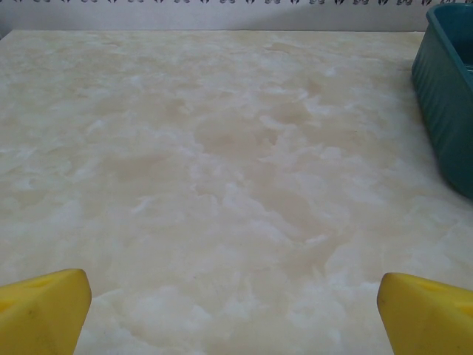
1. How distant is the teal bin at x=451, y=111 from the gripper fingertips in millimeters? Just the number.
216
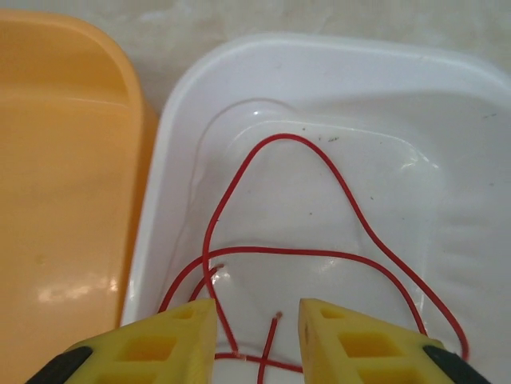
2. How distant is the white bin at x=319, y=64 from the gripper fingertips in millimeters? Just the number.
112
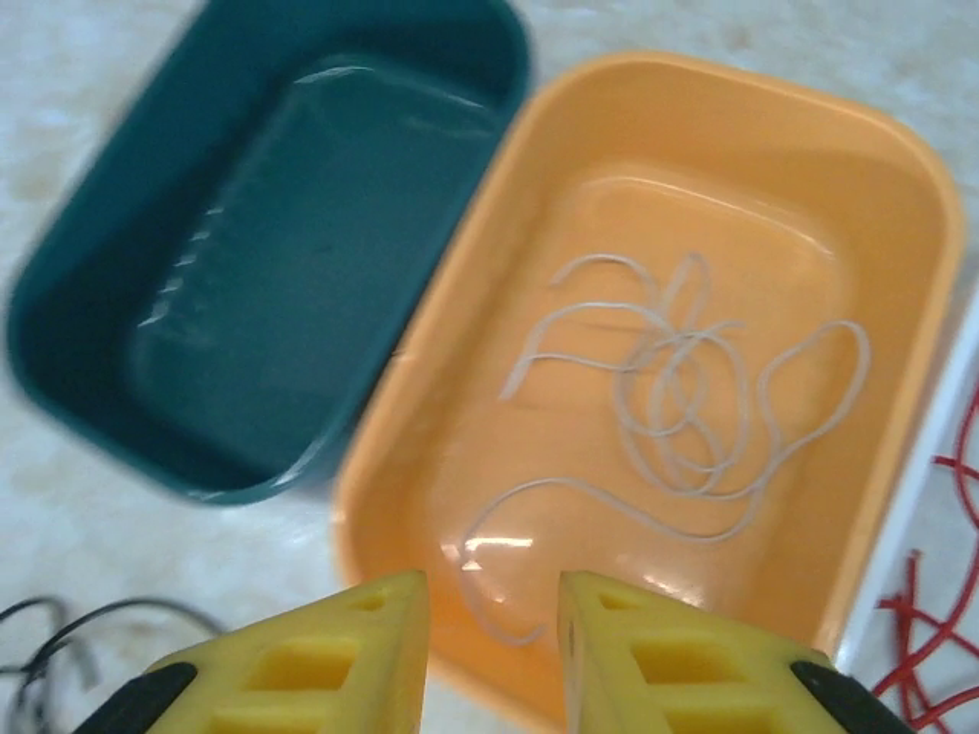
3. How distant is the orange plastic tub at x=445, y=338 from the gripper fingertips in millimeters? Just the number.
153
